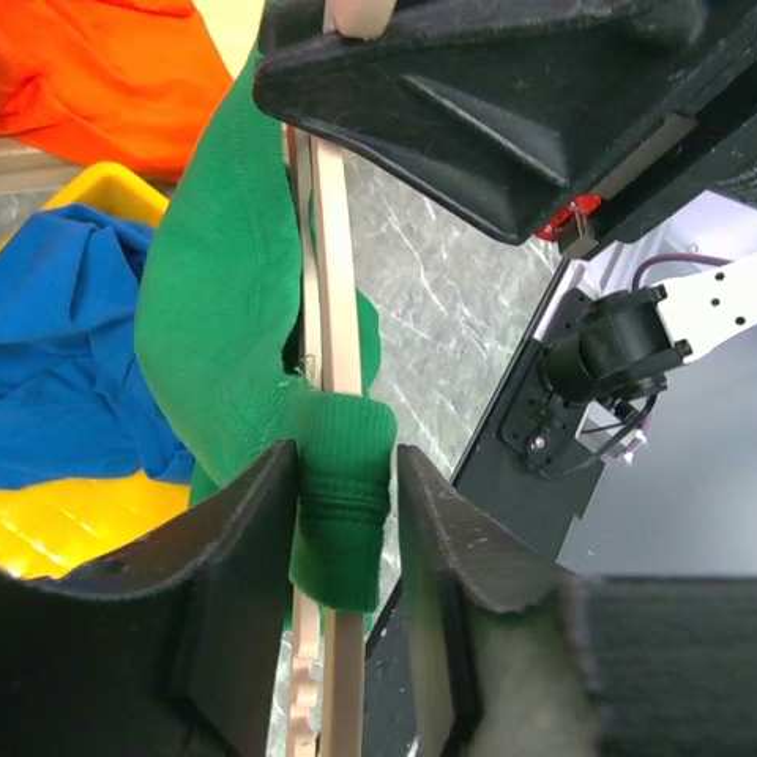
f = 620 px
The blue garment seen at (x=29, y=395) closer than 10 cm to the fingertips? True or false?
false
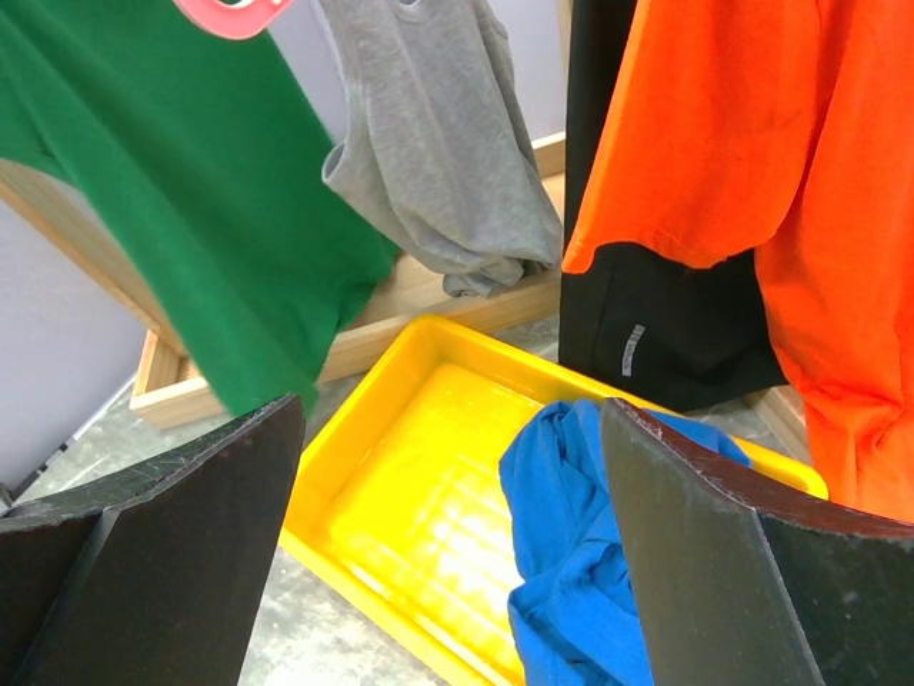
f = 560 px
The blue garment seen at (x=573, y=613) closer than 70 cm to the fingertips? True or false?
true
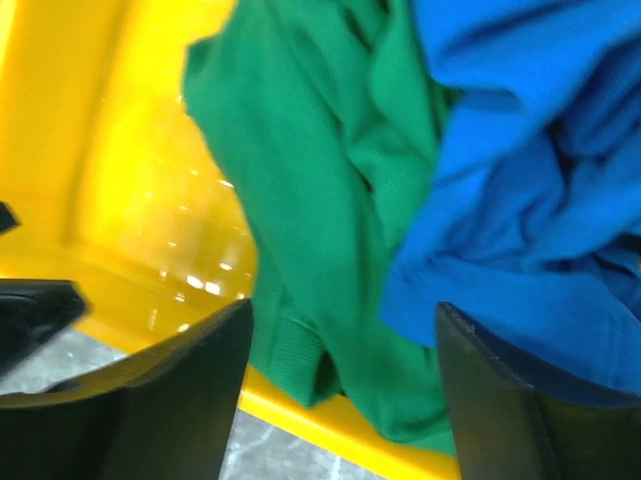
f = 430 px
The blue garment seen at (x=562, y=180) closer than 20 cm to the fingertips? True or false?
true
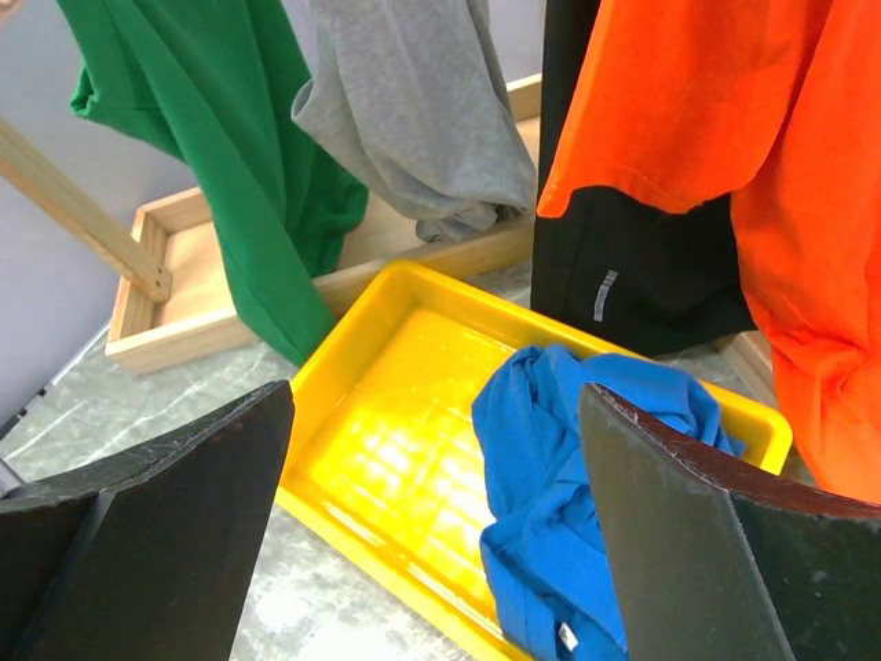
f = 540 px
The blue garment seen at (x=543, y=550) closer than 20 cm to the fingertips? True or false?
false
